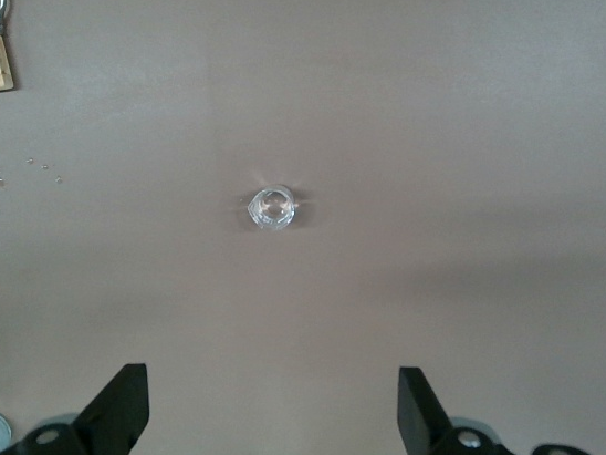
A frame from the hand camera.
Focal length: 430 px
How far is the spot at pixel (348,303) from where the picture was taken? About 57.0 cm from the camera.
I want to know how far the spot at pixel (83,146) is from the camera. About 53.1 cm.
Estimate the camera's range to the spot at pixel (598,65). Roughly 49.0 cm.
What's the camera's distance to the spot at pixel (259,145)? The camera is 52.5 cm from the spot at pixel (259,145).
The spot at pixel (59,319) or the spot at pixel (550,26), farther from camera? That's the spot at pixel (59,319).
